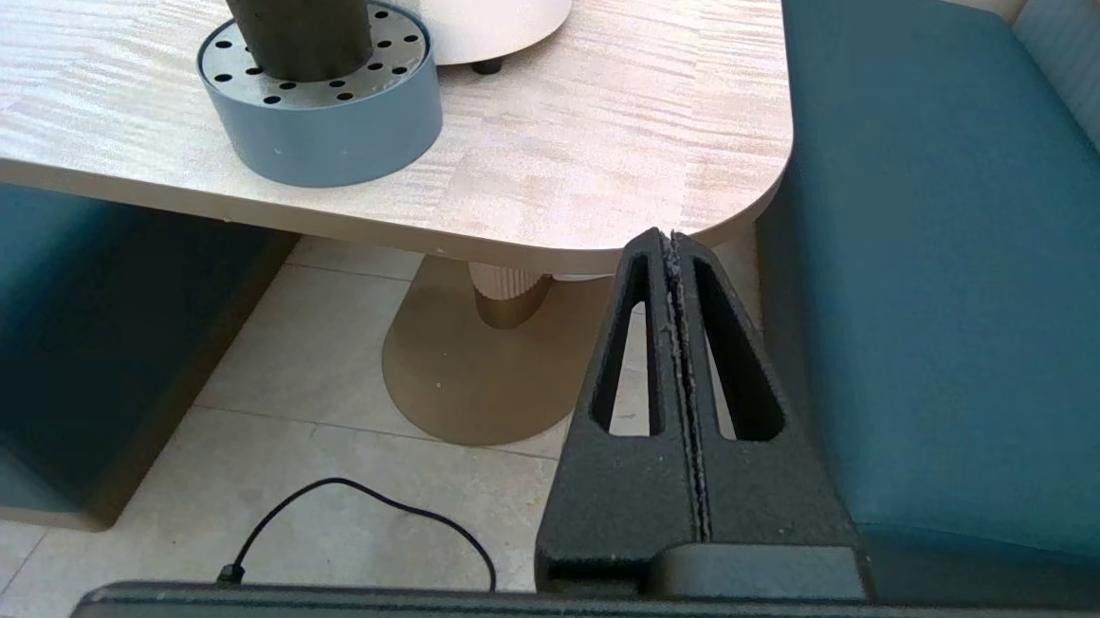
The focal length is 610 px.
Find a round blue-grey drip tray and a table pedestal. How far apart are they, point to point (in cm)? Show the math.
Round blue-grey drip tray: at (330, 133), depth ≈ 30.6 cm
Table pedestal: at (482, 379), depth ≈ 109.7 cm
Gap across the image ≈ 27.0 cm
Depth gap = 109.7 - 30.6 = 79.1 cm
Straight-line distance = sqrt(gap across the image^2 + depth gap^2) = sqrt(27.0^2 + 79.1^2) = 83.6 cm
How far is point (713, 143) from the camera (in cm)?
38.6
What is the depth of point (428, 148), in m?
0.359
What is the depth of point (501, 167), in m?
0.355
